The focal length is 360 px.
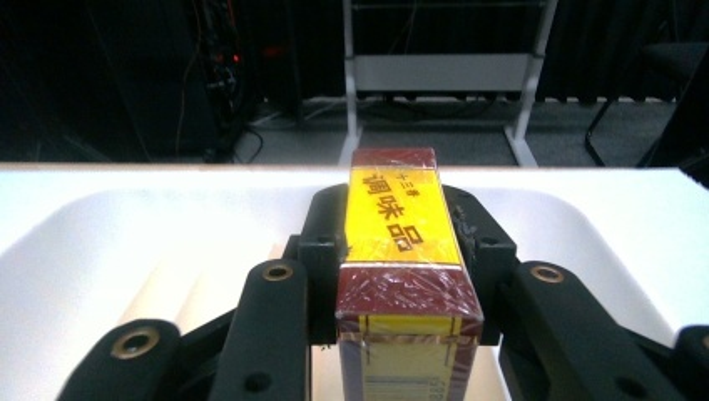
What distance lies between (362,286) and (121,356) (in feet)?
0.124

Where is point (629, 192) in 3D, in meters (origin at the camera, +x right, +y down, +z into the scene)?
(0.234, -0.006, 0.306)

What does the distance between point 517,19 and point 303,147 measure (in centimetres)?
116.9

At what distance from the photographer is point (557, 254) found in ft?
0.511

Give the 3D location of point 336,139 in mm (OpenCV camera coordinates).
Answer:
(-82, -297, 1785)

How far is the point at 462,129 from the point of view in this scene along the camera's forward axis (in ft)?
6.018

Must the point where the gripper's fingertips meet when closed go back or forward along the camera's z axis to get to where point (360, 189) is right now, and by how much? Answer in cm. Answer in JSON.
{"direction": "back", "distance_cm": 3.3}

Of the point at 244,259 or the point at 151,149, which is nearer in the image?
the point at 244,259

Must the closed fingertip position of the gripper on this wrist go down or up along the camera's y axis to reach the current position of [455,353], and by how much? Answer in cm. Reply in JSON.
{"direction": "down", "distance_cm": 2.0}

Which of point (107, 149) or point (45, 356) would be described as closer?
point (45, 356)

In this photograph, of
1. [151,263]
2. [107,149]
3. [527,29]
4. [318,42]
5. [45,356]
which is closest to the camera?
[45,356]

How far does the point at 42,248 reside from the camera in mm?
154

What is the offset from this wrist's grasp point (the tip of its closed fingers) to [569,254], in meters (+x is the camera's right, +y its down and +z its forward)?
(0.080, 0.016, 0.037)

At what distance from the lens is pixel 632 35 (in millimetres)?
1793

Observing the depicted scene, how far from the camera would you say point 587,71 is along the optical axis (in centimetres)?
193.0

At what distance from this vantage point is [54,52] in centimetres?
117.4

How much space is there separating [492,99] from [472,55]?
0.602 metres

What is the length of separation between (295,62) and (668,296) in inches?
58.97

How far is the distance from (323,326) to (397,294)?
22 mm

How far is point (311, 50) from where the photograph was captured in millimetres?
1934

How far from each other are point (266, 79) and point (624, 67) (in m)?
1.903

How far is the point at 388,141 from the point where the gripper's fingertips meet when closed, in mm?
1687

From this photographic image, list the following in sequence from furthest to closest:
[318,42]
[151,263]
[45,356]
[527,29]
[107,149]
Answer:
[318,42], [527,29], [107,149], [151,263], [45,356]

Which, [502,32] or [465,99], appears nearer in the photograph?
[502,32]

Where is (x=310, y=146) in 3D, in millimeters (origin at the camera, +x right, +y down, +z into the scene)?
(-208, -258, 1744)

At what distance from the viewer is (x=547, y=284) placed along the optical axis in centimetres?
6.6

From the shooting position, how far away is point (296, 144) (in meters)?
1.758
